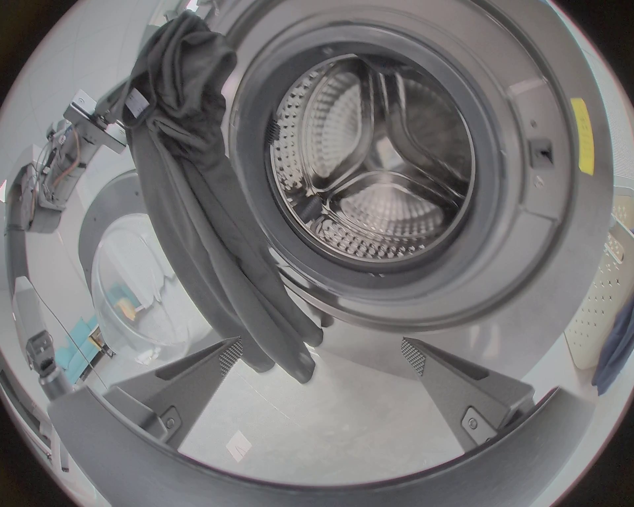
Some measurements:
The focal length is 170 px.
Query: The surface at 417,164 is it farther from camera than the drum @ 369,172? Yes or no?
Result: No
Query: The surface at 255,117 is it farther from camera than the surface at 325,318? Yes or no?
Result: No
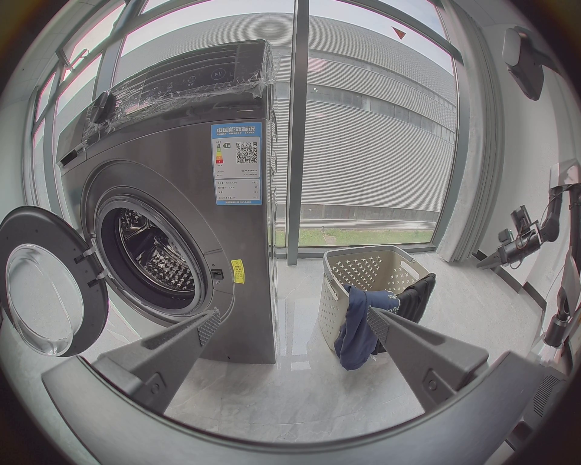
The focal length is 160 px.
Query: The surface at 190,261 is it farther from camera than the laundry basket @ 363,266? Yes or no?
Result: No
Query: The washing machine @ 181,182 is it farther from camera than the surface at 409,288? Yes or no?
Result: No
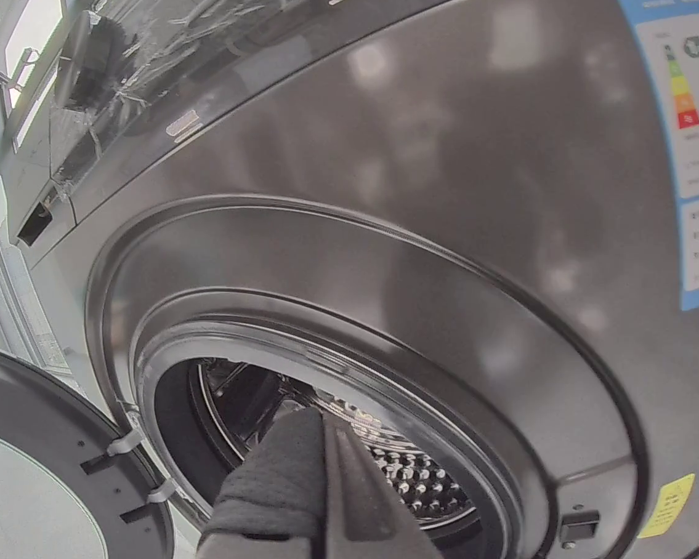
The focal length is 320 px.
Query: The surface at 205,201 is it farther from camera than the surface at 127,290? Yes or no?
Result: No
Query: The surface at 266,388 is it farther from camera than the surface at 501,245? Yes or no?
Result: Yes
